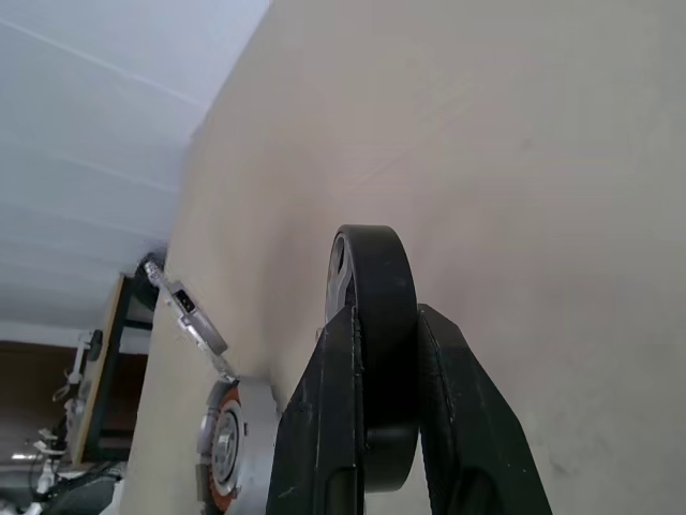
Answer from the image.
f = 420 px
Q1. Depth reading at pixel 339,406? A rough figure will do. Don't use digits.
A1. Seven centimetres

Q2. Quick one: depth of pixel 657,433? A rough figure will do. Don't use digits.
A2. Ten centimetres

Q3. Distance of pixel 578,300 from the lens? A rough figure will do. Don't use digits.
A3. Twelve centimetres

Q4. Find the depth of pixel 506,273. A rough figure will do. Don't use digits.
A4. Fourteen centimetres

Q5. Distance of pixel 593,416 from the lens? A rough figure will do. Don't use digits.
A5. Eleven centimetres

